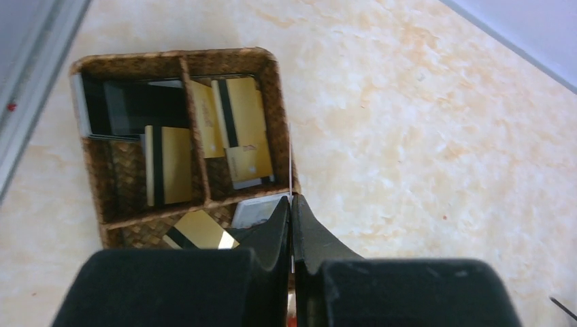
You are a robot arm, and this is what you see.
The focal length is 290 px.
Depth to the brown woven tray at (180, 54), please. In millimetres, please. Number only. 281
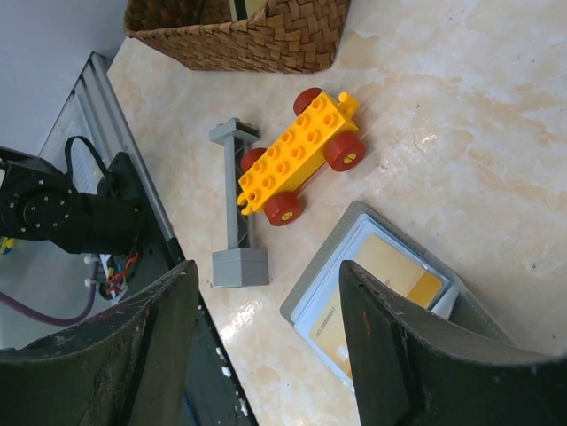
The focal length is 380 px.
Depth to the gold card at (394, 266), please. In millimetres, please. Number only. 234
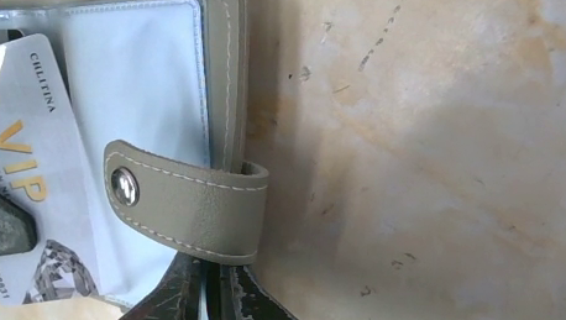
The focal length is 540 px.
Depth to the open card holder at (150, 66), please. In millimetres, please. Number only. 137
